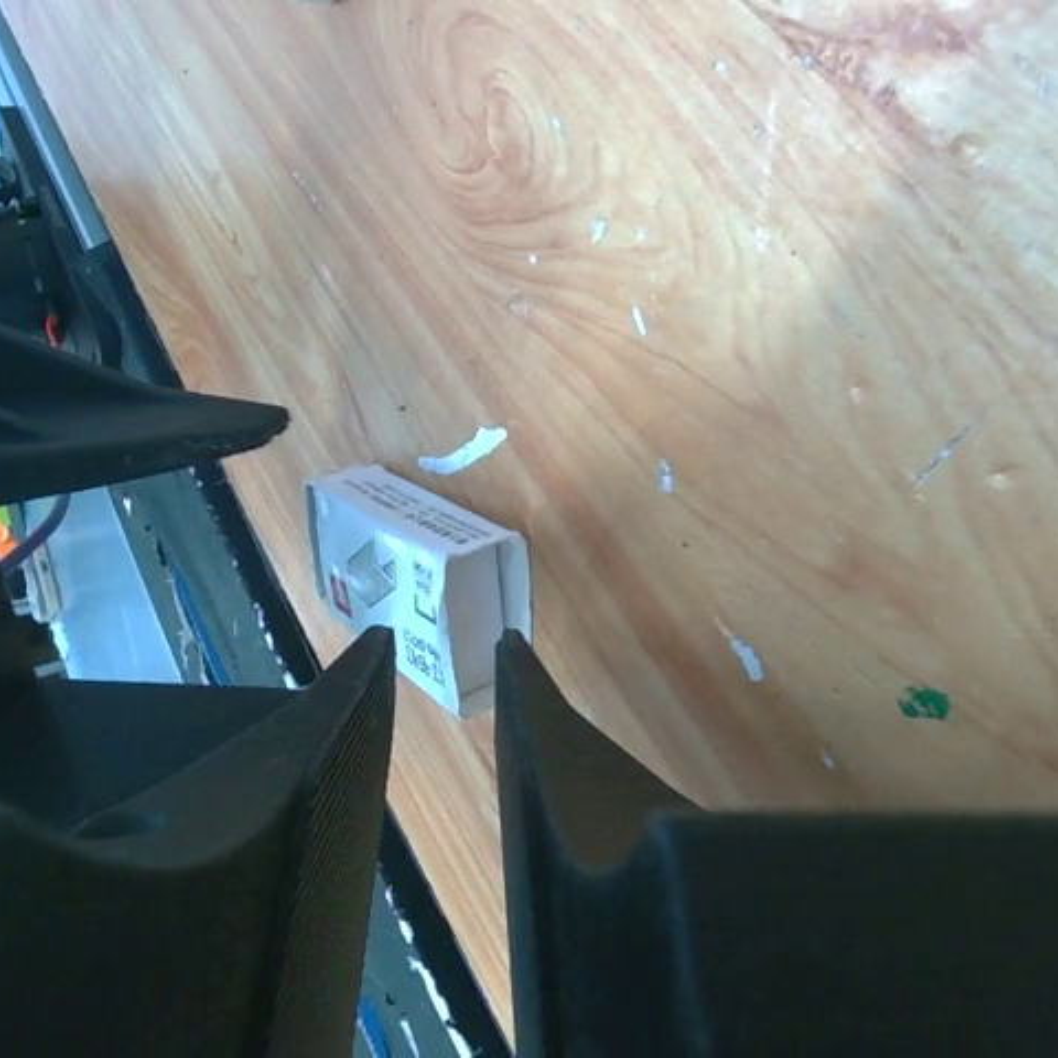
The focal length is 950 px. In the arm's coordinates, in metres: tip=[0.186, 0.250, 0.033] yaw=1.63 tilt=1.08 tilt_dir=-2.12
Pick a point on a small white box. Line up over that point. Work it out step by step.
Small white box: at (422, 567)
Going straight down, the gripper lands at: (552, 616)
Gap right in the picture ≈ -0.015 m
Gap up in the picture ≈ 0.008 m
Picture right, in the arm's axes = (cos(yaw), sin(yaw)) = (cos(1.63), sin(1.63)) = (-0.059, 0.998)
Picture up, in the arm's axes = (-sin(yaw), cos(yaw)) = (-0.998, -0.059)
Move = gap right × picture right + gap up × picture up = -0.015 × (-0.059, 0.998) + 0.008 × (-0.998, -0.059) = (-0.007, -0.015) m
New position = tip + move = (0.186, 0.250) + (-0.007, -0.015) = (0.179, 0.235) m
Distance to move = √((-0.007)² + (-0.015)²) = 0.017 m
Already lined up (within 0.02 m)? 0.017 < 0.02, so yes
